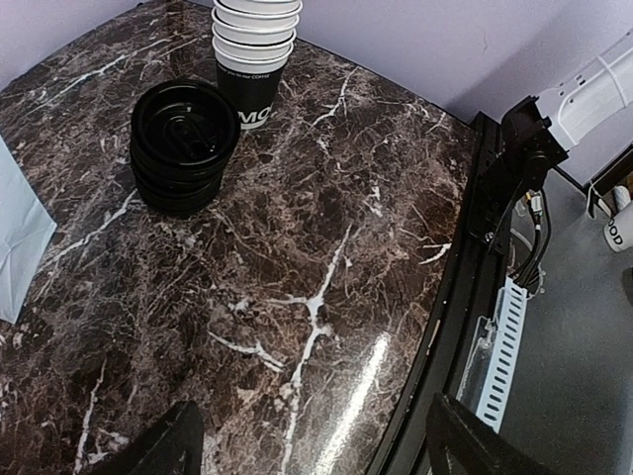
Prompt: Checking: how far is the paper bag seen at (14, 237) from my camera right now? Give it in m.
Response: roughly 0.218 m

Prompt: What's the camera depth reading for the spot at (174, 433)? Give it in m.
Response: roughly 0.071 m

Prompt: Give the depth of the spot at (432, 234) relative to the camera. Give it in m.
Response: roughly 0.384 m

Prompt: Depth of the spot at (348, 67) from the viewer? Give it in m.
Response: roughly 0.524 m

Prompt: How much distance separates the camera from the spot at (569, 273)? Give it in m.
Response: roughly 0.407 m

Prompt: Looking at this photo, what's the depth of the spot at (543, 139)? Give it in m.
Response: roughly 0.303 m

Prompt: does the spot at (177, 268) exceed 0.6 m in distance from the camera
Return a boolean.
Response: false

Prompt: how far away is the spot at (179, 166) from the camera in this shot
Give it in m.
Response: roughly 0.234 m

